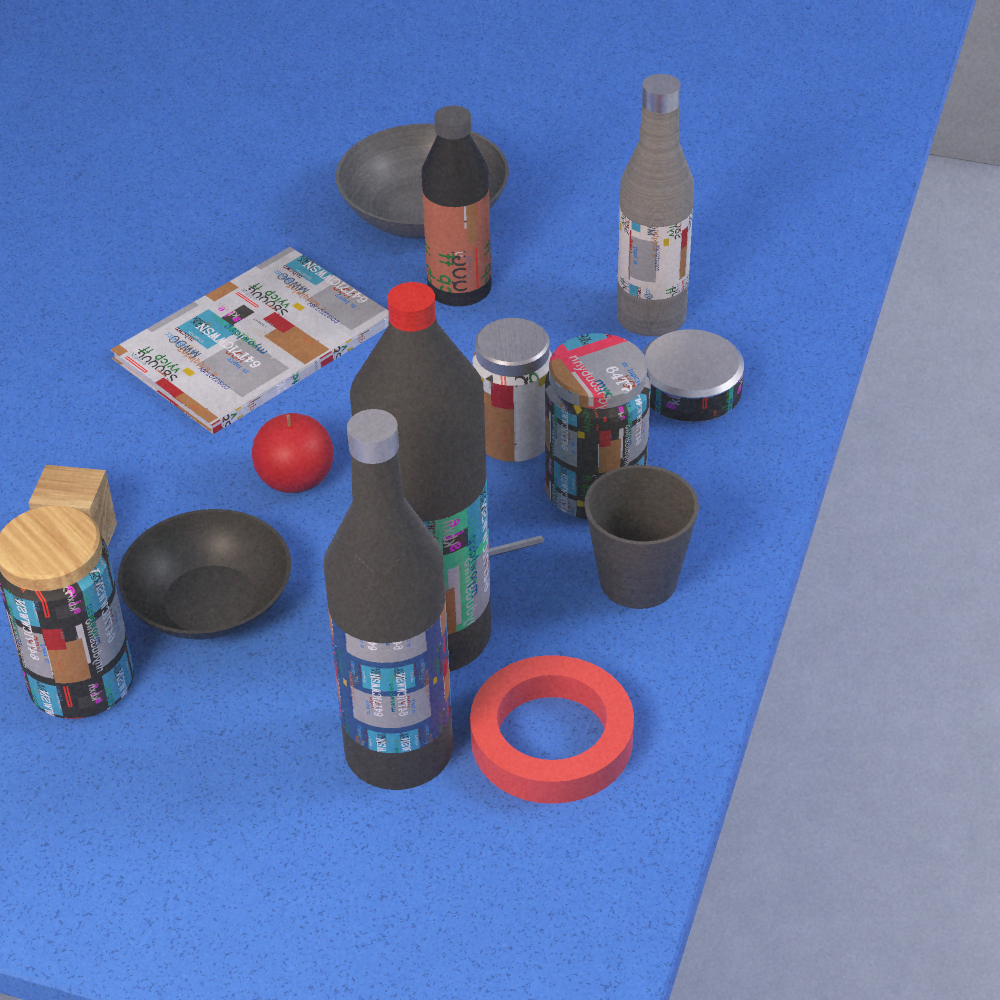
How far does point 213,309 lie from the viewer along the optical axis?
1762 millimetres

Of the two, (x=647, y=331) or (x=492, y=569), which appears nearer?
(x=492, y=569)

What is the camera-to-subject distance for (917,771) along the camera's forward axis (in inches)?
88.84

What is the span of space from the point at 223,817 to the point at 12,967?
0.557 ft

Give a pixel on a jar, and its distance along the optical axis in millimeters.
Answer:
[593, 415], 1502 millimeters

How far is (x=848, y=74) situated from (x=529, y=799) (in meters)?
0.95

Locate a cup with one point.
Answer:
[640,517]

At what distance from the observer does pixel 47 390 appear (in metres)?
1.71

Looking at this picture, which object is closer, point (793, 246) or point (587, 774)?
point (587, 774)

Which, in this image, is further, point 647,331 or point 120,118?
point 120,118

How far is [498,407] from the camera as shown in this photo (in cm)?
158.7

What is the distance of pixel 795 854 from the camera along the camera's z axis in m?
2.18

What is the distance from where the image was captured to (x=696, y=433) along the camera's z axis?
165.3cm

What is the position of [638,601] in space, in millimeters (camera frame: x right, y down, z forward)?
(102, 75, 1508)

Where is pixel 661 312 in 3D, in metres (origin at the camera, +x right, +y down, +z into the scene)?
(0.136, -0.158, 1.724)

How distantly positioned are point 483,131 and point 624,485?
57.9 cm

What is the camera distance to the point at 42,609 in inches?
53.65

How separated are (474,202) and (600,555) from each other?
373 millimetres

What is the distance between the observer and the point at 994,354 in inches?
108.78
